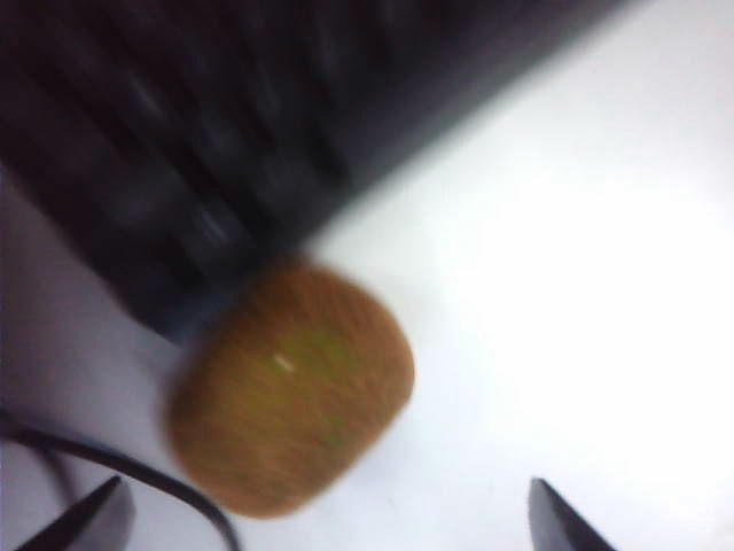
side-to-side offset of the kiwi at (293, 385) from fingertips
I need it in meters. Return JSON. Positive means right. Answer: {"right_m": -0.01}
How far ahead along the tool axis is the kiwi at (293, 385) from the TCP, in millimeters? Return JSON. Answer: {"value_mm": 32}
